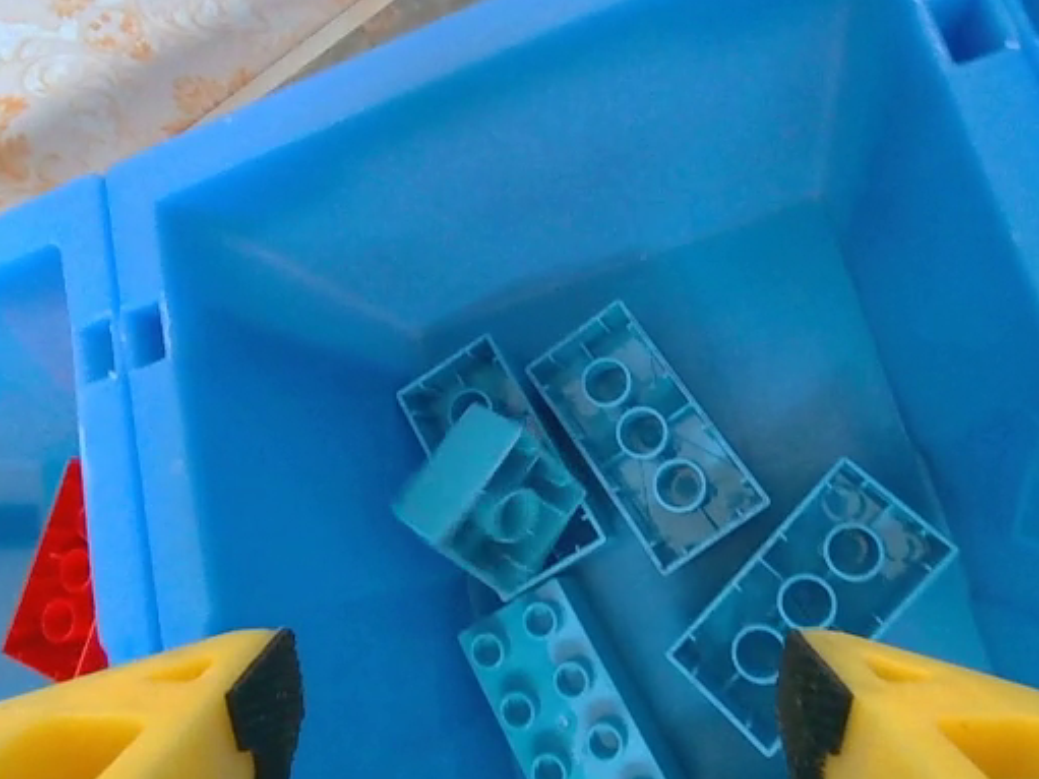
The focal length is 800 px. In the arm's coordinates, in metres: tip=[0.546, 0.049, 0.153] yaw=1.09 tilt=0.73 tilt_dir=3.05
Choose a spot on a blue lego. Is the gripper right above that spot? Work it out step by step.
Blue lego: at (848, 558)
Going straight down, the gripper lands at: (692, 592)
Gap right in the picture ≈ 0.039 m
Gap up in the picture ≈ 0.009 m
Picture right, in the arm's axes = (cos(yaw), sin(yaw)) = (cos(1.09), sin(1.09)) = (0.462, 0.887)
Picture up, in the arm's axes = (-sin(yaw), cos(yaw)) = (-0.887, 0.462)
Move = gap right * picture right + gap up * picture up = 0.039 * (0.462, 0.887) + 0.009 * (-0.887, 0.462) = (0.010, 0.039) m
Goal = tip + move = (0.546, 0.049) + (0.010, 0.039) = (0.556, 0.088) m
Length of the move = sqrt(0.010^2 + 0.039^2) = 0.040 m
Lined up (within 0.02 m)? 0.040 >= 0.02, so no
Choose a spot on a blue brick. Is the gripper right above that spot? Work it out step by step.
Blue brick: at (596, 765)
Going straight down, the gripper lands at: (692, 592)
Gap right in the picture ≈ -0.022 m
Gap up in the picture ≈ -0.040 m
Picture right, in the arm's axes = (cos(yaw), sin(yaw)) = (cos(1.09), sin(1.09)) = (0.462, 0.887)
Picture up, in the arm's axes = (-sin(yaw), cos(yaw)) = (-0.887, 0.462)
Move = gap right * picture right + gap up * picture up = -0.022 * (0.462, 0.887) + (-0.040) * (-0.887, 0.462) = (0.025, -0.038) m
Goal = tip + move = (0.546, 0.049) + (0.025, -0.038) = (0.571, 0.011) m
Length of the move = sqrt(0.025^2 + (-0.038)^2) = 0.045 m
Lined up (within 0.02 m)? 0.045 >= 0.02, so no
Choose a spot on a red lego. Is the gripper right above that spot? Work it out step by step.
Red lego: at (53, 627)
Going straight down, the gripper lands at: (692, 592)
Gap right in the picture ≈ -0.194 m
Gap up in the picture ≈ -0.012 m
Picture right, in the arm's axes = (cos(yaw), sin(yaw)) = (cos(1.09), sin(1.09)) = (0.462, 0.887)
Picture up, in the arm's axes = (-sin(yaw), cos(yaw)) = (-0.887, 0.462)
Move = gap right * picture right + gap up * picture up = -0.194 * (0.462, 0.887) + (-0.012) * (-0.887, 0.462) = (-0.079, -0.178) m
Goal = tip + move = (0.546, 0.049) + (-0.079, -0.178) = (0.467, -0.129) m
Length of the move = sqrt((-0.079)^2 + (-0.178)^2) = 0.195 m
Lined up (within 0.02 m)? 0.195 >= 0.02, so no
